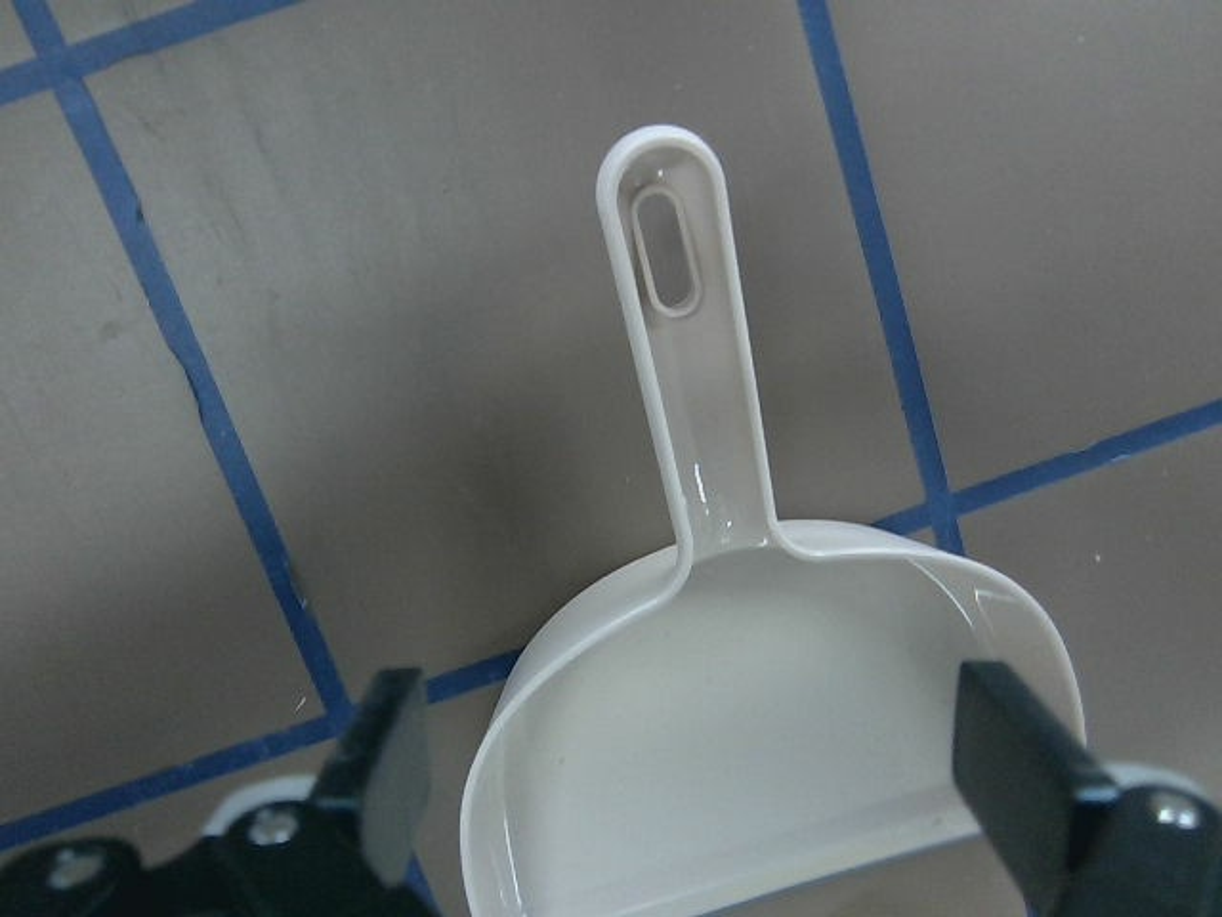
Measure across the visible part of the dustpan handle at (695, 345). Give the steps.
Real span ≈ 15.2 cm
Opposite edges: (647, 129), (741, 547)
Span in pixels = √((741 − 647)² + (547 − 129)²) = 428 px
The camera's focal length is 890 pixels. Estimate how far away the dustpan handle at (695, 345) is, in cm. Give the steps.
Depth = focal length × real span ÷ span in pixels = 890 × 15.2 ÷ 428 = 31.6 cm
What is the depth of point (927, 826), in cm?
36.5
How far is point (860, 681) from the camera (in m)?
0.35
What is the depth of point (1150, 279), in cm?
32.9
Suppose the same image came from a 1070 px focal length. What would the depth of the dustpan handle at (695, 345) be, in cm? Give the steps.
Depth = focal length × real span ÷ span in pixels = 1070 × 15.2 ÷ 428 = 38.0 cm
